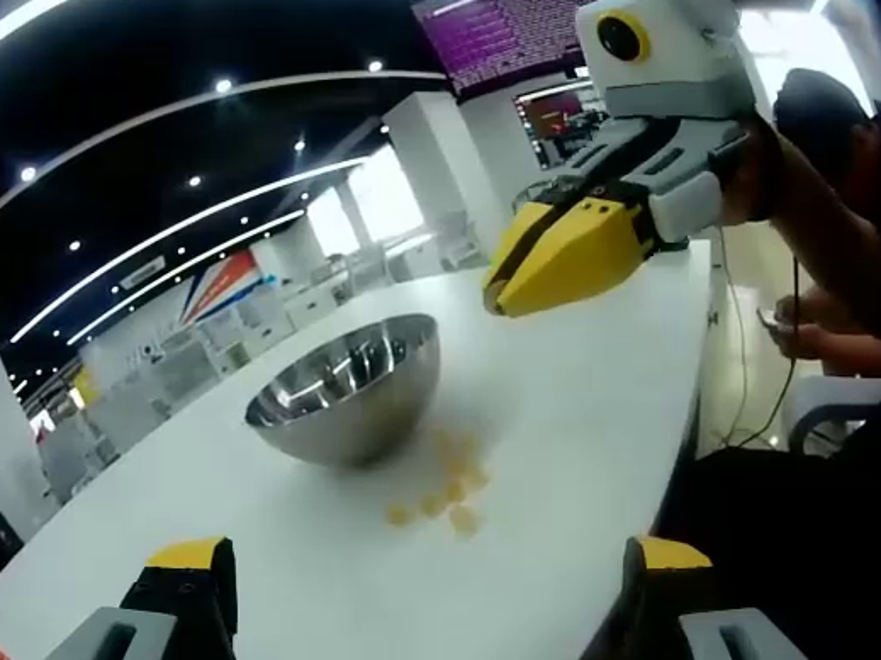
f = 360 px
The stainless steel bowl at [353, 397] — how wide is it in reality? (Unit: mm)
155 millimetres.
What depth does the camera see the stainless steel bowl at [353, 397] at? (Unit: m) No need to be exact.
0.24 metres.
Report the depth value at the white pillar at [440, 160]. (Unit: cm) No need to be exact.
381 centimetres.
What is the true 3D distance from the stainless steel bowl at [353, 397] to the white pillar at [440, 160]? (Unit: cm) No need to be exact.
441 centimetres.
